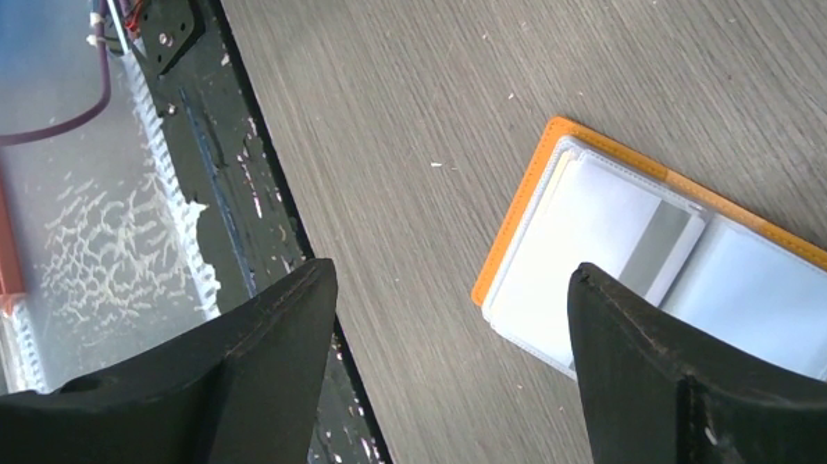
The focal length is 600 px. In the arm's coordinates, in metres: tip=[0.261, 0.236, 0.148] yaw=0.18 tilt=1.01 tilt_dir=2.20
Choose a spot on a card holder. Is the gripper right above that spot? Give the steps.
Card holder: at (608, 211)
Going straight down, the gripper lands at: (613, 244)
Error right in the picture ≈ -0.002 m
Error up in the picture ≈ 0.014 m
Picture right, in the arm's axes = (cos(yaw), sin(yaw)) = (cos(0.18), sin(0.18)) = (0.984, 0.179)
Picture up, in the arm's axes = (-sin(yaw), cos(yaw)) = (-0.179, 0.984)
Move = error right × picture right + error up × picture up = -0.002 × (0.984, 0.179) + 0.014 × (-0.179, 0.984) = (-0.004, 0.013) m
Target = tip + move = (0.261, 0.236) + (-0.004, 0.013) = (0.257, 0.249) m
Length of the move = √((-0.004)² + 0.013²) = 0.014 m
Lined up (within 0.02 m)? 0.014 < 0.02, so yes
